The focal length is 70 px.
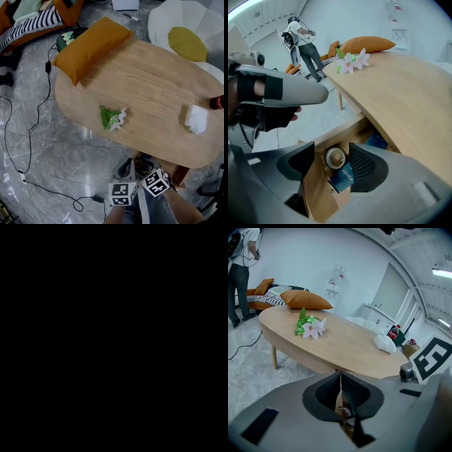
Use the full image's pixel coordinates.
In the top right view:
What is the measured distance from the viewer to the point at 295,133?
0.65m

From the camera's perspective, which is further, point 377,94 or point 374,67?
point 374,67

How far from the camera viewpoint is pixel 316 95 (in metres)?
0.07

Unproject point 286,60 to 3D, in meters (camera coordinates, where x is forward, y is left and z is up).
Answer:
(1.684, 2.042, 2.049)

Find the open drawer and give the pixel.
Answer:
(314, 193)

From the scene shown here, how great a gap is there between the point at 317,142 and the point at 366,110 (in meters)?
0.11

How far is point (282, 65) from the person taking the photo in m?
1.73

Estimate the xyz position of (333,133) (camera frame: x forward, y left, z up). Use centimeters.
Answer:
(13.0, 1.3, -4.4)

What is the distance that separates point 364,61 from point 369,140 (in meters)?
0.23

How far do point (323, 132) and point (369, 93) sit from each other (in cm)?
57.0

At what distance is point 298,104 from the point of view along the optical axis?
64mm

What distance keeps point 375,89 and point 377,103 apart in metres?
0.03

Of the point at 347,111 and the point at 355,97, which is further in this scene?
the point at 347,111

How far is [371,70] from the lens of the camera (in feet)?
0.52

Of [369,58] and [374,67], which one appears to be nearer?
[374,67]

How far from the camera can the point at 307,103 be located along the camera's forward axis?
7.0cm

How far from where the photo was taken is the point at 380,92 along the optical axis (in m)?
0.10

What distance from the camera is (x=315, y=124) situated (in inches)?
26.27
